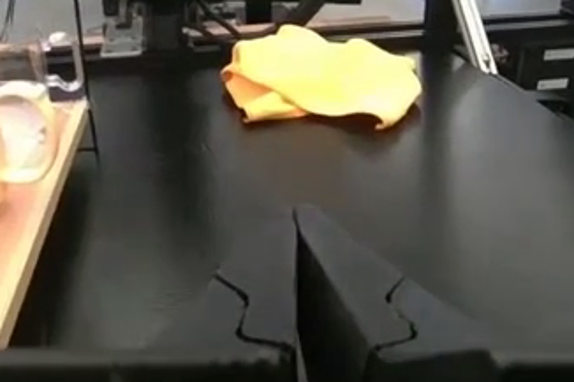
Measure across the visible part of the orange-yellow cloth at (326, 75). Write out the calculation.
Physical size ≈ 19.9 cm
Edges: (222, 70), (419, 81)
Size in the image = sqrt((419 - 222)^2 + (81 - 70)^2) = 197 px
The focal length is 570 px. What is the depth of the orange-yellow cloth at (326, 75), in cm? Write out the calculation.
Depth = focal length * physical size / size in the image = 570 * 19.9 / 197 = 57.6 cm
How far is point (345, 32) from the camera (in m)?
0.760
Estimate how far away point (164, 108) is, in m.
0.571
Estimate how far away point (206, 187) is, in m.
0.434
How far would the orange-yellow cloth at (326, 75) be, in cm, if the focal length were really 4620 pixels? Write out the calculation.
Depth = focal length * physical size / size in the image = 4620 * 19.9 / 197 = 466.7 cm
